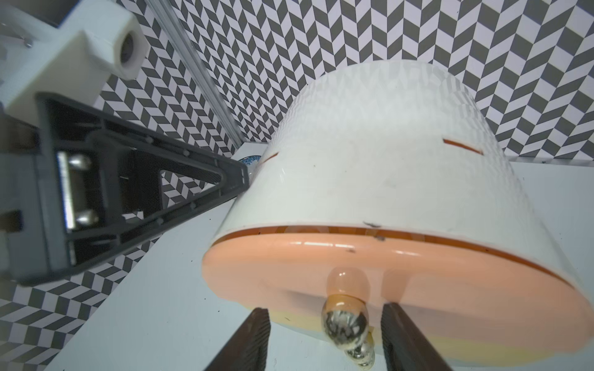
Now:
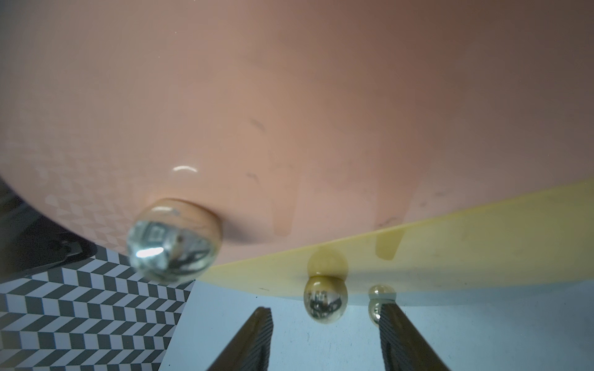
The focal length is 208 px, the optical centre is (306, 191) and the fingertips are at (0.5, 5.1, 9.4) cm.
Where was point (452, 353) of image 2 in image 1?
out of view
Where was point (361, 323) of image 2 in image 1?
[329, 358]
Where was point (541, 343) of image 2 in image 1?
out of view
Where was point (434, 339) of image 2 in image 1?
out of view
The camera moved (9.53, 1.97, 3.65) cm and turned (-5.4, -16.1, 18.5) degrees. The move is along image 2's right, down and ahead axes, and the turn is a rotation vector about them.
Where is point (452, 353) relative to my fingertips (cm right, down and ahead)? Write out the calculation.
In image 1: out of view, so can't triangulate
Estimated depth ≈ 16.0 cm
Right of the camera ≈ 11.2 cm
Down from the camera ≈ 11.7 cm
Offset = (right, down, depth) − fingertips = (11.2, 11.7, 16.0) − (0.5, 5.1, 9.4) = (10.7, 6.6, 6.6) cm
Would closing now pinch that exact spot? no
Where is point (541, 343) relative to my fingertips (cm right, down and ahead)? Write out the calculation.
In image 1: out of view, so can't triangulate
Estimated depth ≈ 13.7 cm
Right of the camera ≈ 15.6 cm
Down from the camera ≈ 9.4 cm
Offset = (right, down, depth) − fingertips = (15.6, 9.4, 13.7) − (0.5, 5.1, 9.4) = (15.1, 4.3, 4.3) cm
Would closing now pinch that exact spot? no
